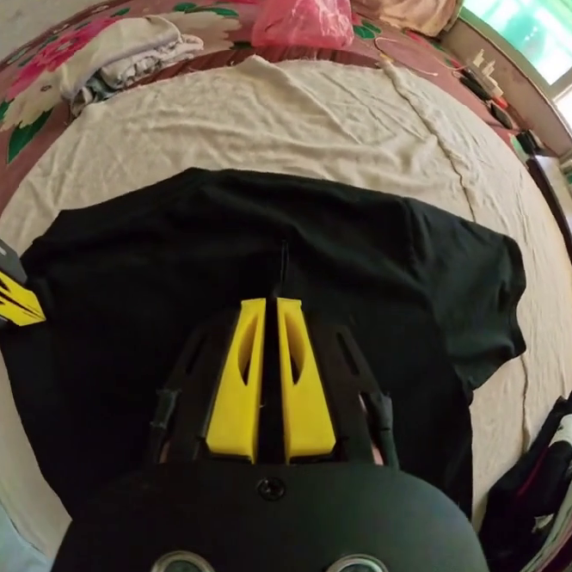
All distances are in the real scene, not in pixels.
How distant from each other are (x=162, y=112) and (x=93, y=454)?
353 mm

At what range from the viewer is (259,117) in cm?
23.3

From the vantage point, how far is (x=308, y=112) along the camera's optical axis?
24.7cm

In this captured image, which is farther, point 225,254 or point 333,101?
point 333,101

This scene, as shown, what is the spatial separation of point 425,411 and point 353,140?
29.8cm

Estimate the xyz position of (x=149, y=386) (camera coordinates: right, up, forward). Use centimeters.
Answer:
(-10.4, -7.5, 15.4)

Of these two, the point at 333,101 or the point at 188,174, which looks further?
the point at 333,101

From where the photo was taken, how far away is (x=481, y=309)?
227 millimetres

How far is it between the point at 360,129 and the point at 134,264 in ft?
0.951

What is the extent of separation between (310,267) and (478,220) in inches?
10.61

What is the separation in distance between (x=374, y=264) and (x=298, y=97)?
22.4cm

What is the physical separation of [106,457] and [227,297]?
0.569ft

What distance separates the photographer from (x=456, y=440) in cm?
18.4

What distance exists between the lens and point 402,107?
292 mm

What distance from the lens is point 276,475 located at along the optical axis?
0.145ft

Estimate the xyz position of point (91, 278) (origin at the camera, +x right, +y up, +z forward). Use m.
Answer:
(-0.165, 0.010, 0.164)

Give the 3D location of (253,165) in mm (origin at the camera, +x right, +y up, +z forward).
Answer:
(-30, 117, 217)

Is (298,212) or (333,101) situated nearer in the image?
(298,212)

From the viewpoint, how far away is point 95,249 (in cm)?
16.6

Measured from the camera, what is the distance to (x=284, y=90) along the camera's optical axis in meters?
0.248

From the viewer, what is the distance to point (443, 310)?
0.215 m
